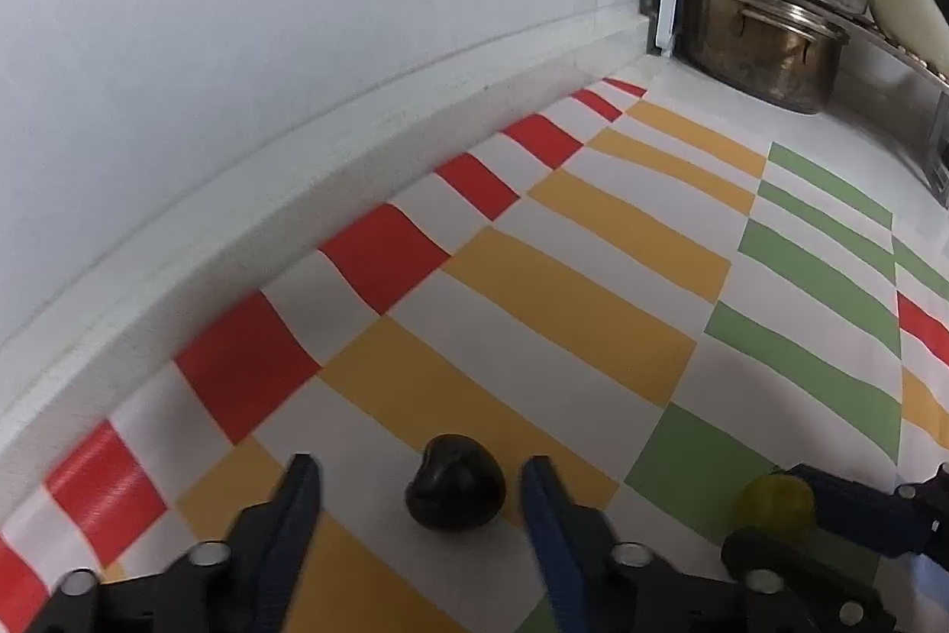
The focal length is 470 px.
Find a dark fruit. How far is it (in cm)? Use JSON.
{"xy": [456, 490], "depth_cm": 11.9}
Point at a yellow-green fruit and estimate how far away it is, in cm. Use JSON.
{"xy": [779, 504], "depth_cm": 10.0}
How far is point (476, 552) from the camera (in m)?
0.127
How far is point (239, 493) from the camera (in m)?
0.143
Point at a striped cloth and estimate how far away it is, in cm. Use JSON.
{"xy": [631, 291], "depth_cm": 18.4}
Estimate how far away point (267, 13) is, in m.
0.131
